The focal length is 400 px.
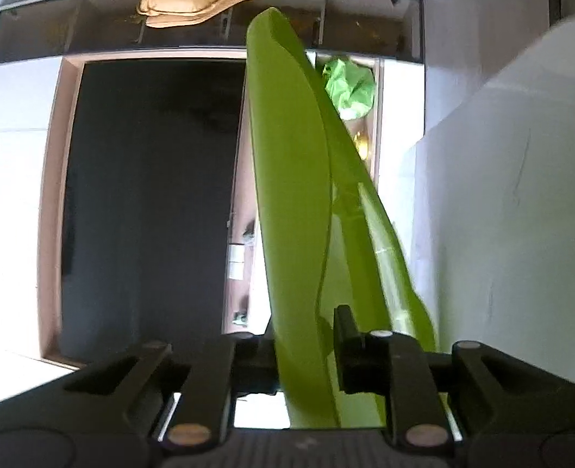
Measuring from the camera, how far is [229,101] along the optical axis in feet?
6.21

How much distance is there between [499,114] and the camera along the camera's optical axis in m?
0.31

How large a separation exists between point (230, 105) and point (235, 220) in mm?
557

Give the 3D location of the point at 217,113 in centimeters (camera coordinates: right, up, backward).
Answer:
(-34.6, 58.2, -189.6)

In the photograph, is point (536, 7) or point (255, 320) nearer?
point (536, 7)

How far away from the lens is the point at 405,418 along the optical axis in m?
0.06

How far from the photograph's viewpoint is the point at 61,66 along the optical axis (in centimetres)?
182.7

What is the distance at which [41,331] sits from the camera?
190.3 centimetres

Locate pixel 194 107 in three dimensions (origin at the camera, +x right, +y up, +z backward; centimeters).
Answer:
(-46.3, 61.7, -189.5)

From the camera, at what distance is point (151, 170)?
1922 millimetres

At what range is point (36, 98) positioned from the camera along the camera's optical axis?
6.047 feet

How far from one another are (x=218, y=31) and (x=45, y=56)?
1.02m

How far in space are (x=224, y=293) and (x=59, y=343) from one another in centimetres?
104.5

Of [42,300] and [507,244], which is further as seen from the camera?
[42,300]

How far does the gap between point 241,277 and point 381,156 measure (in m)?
0.88

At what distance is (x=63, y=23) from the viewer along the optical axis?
6.165 feet

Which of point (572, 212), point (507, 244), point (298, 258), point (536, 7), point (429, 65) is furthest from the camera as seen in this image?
point (429, 65)

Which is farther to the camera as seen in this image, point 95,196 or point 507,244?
point 95,196

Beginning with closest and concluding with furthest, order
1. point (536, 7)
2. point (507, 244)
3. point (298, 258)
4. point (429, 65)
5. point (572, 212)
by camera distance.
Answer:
point (298, 258)
point (572, 212)
point (507, 244)
point (536, 7)
point (429, 65)

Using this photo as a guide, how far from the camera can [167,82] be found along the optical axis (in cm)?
188.9

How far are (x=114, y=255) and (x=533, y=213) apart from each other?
2.02m

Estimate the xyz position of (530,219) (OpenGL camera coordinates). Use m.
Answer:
(0.174, 0.010, -0.254)

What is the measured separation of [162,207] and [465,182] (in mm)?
1744
